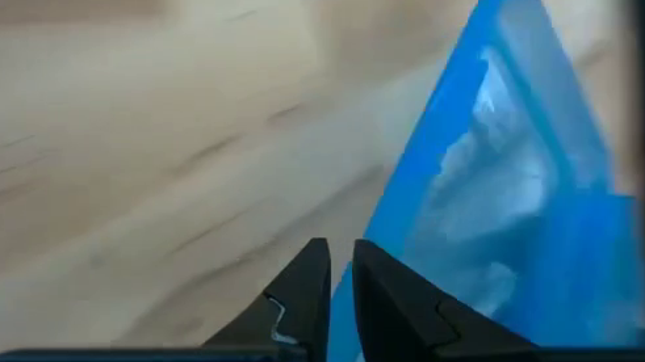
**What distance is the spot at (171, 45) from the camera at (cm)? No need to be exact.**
12 cm.

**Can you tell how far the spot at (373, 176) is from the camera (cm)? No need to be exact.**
17 cm.

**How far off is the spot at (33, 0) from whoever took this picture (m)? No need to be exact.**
0.10 m.

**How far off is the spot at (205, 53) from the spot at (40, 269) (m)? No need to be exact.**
0.07 m.

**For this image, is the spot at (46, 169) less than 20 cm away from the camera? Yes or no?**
Yes.

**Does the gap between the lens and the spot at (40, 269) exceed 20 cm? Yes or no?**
No.

